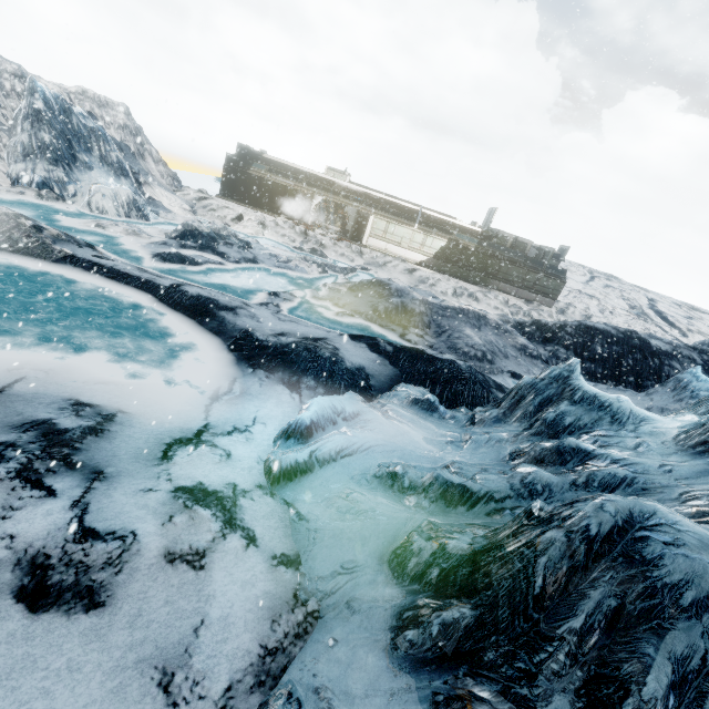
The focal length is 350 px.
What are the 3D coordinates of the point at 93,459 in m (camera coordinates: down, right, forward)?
(1.65, -4.11, 5.59)

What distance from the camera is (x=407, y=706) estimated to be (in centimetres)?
332

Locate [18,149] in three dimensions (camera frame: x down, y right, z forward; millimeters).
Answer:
(-11014, -18020, 19000)

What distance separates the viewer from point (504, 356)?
1728 centimetres

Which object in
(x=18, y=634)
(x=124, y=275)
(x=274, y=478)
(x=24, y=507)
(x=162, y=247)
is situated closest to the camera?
(x=18, y=634)

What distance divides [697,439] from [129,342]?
1190 cm

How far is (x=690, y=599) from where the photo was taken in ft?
8.95

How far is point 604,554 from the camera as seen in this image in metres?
3.16

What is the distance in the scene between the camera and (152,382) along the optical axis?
818 centimetres

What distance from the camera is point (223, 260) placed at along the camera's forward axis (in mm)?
18203

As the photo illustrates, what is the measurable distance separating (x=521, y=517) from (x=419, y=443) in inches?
131

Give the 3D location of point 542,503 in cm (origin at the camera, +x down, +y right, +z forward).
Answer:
(162, 204, 385)

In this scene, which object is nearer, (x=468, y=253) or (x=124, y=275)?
(x=124, y=275)

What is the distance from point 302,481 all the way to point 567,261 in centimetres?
6287

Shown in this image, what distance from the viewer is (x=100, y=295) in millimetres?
11336

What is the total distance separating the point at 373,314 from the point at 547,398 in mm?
10794

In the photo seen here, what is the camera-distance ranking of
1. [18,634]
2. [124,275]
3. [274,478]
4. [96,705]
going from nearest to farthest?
[96,705], [18,634], [274,478], [124,275]

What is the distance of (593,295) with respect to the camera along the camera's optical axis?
4347 centimetres

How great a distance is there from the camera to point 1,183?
17.9 meters

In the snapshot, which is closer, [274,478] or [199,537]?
[199,537]

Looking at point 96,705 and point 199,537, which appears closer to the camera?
point 96,705

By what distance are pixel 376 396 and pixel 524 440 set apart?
448cm

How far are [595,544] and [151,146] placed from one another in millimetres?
35640
